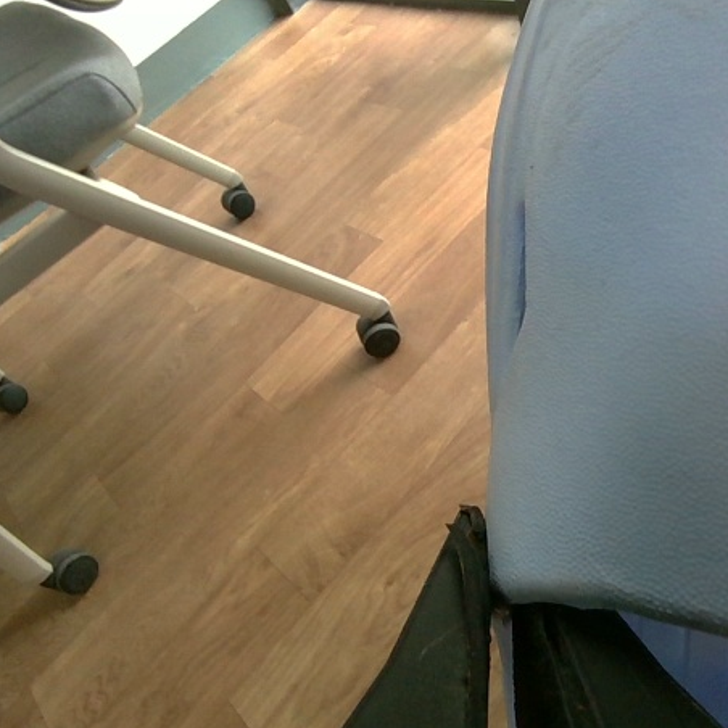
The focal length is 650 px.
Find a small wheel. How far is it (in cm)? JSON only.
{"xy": [74, 567], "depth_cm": 74.7}
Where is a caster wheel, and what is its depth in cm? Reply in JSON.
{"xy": [379, 334], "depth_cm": 76.1}
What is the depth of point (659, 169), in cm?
7.6
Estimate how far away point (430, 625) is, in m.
0.07
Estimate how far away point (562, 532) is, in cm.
7.0
